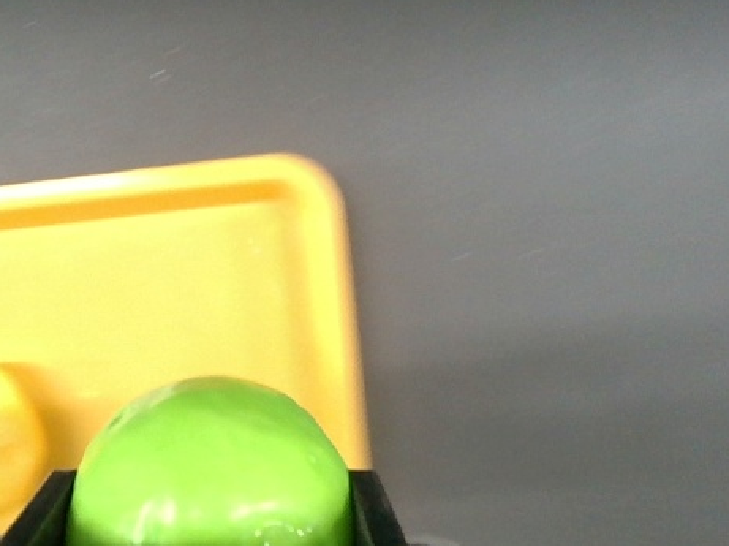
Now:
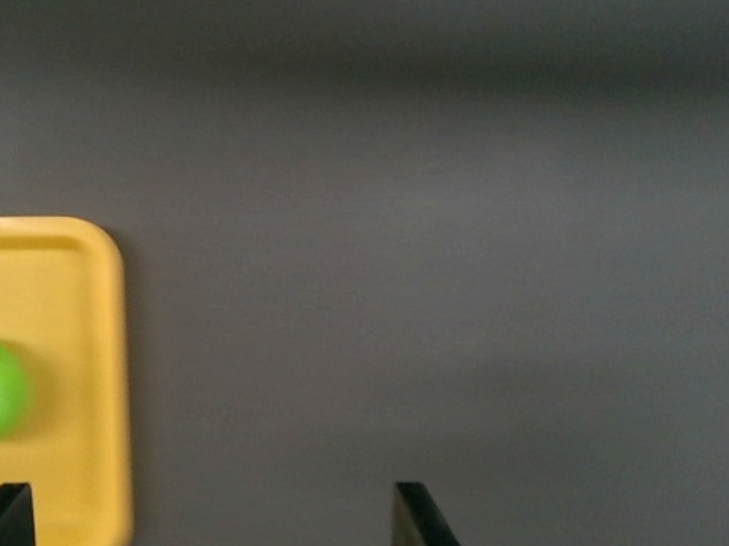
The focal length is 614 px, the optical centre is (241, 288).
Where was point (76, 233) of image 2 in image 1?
[282, 176]
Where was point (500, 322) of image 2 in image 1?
out of view
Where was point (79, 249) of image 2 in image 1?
[285, 196]
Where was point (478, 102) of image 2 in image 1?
out of view
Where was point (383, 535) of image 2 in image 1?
out of view
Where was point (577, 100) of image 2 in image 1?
out of view
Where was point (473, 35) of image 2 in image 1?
out of view
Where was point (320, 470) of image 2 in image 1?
[611, 462]
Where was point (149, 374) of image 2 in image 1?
[380, 349]
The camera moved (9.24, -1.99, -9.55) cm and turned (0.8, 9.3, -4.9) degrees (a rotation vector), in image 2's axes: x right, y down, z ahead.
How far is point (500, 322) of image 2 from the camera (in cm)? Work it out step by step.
Same point in image 1: out of view, so can't triangulate
Estimated depth ≈ 51.8 cm
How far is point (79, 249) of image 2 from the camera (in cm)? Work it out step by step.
Same point in image 1: (285, 196)
Lens distortion: small
Without the rotation = (285, 196) rotated by (-0.8, -9.3, 4.9) degrees = (193, 205)
Parallax in x = 193 - 79 = 114 px
Pixels from centre = 193 - 241 = -48 px
Depth = (focal length × move right - pixels from centre × move ahead) / parallax = (614 × 9.24 - (-48) × (-9.55)) / 114 = (5673.36 - 458.4) / 114 = 5214.96 / 114 = 45.7 cm
